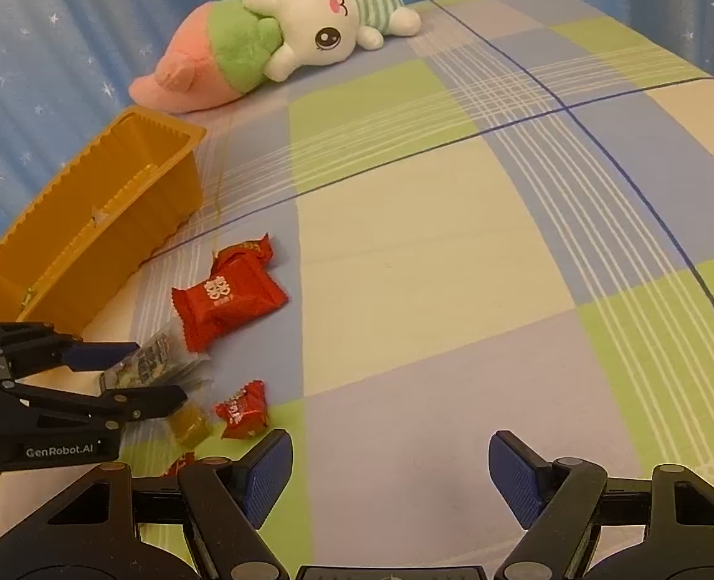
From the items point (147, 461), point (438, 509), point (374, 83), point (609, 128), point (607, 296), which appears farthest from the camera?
point (374, 83)

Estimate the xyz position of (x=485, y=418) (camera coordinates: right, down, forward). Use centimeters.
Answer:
(5.7, 5.7, 19.7)

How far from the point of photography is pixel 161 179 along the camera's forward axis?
33.4 cm

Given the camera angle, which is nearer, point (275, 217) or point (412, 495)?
point (412, 495)

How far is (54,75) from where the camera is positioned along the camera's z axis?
0.648 metres

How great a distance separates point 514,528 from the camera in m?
0.162

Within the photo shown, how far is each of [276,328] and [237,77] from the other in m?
0.351

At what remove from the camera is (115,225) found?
32.3cm

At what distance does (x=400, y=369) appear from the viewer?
0.230m

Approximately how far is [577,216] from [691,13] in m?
0.747

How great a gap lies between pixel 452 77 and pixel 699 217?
0.262 m

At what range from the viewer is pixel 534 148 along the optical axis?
0.300 m

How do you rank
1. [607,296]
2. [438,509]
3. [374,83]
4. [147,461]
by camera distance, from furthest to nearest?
[374,83], [147,461], [607,296], [438,509]

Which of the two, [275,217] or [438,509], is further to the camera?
[275,217]

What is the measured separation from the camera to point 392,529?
0.179m

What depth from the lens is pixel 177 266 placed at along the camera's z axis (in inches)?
14.02

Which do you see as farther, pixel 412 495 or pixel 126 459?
pixel 126 459

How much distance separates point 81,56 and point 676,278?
87.5 centimetres

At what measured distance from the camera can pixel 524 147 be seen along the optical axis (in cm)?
30.4

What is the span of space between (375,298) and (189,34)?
1.374ft

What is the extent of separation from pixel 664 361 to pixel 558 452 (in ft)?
0.222

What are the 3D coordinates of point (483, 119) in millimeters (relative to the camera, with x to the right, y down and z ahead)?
(97, -136, 341)

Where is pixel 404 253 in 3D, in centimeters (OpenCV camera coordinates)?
(2.8, -2.2, 27.8)
